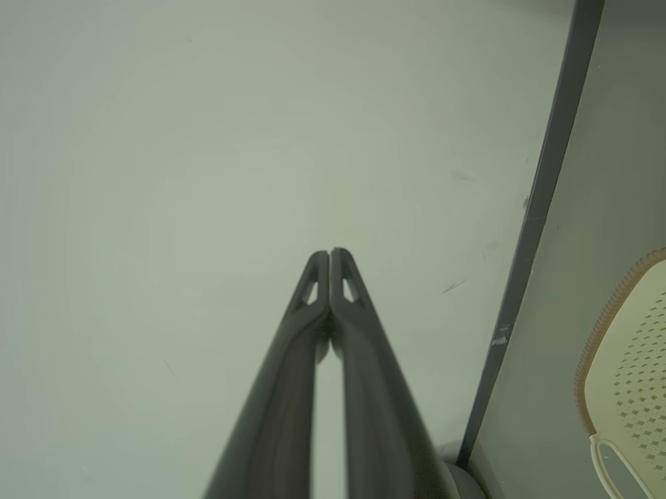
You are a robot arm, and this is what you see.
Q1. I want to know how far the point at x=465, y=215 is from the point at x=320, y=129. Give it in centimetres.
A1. 33.9 cm

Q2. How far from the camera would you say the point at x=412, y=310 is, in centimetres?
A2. 81.4 cm

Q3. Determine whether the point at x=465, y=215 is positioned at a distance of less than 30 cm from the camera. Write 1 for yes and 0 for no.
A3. 0

